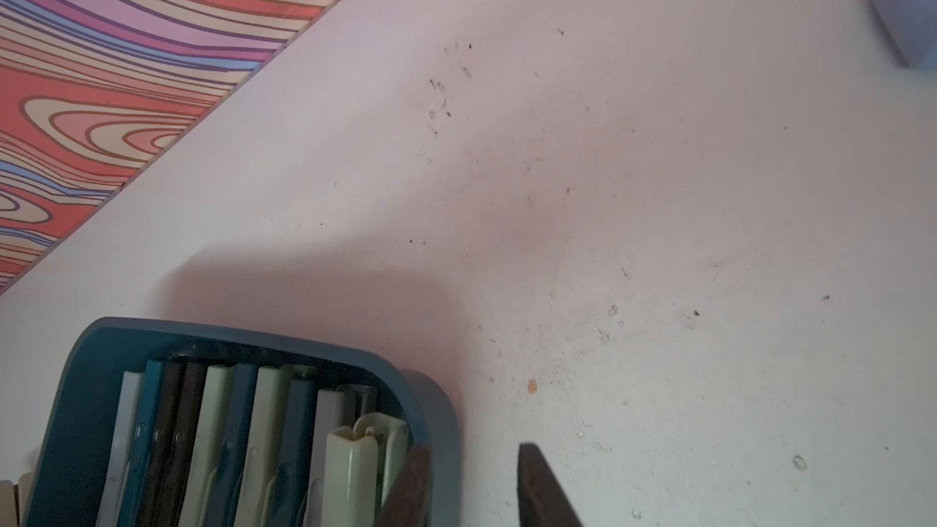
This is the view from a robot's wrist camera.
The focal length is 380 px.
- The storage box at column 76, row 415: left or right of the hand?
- Relative to my fingers, the storage box at column 76, row 415 is on my left.
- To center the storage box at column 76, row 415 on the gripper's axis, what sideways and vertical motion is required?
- The alignment correction needed for the storage box at column 76, row 415 in the end effector's frame is 33.7 centimeters to the left and 17.2 centimeters down.
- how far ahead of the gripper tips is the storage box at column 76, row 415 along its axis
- To be level with the storage box at column 76, row 415, the gripper must still advance 16.2 centimeters.
